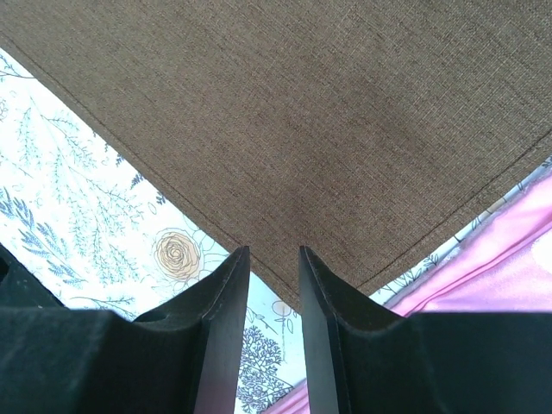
(1) How far would I have to move to get from the surface at (490, 92) to the surface at (334, 241) in a straight line? A rough figure will do.
Solution: About 0.11 m.
(2) the surface at (390, 47) or the surface at (285, 205) nearer to camera
Solution: The surface at (390, 47).
(3) Can you tell how far the surface at (198, 58) is from the camera? A rough figure will do.
Solution: About 0.20 m.
(4) how far is it the surface at (523, 194) to the surface at (285, 205)
A rough figure will do.
Solution: About 0.12 m.
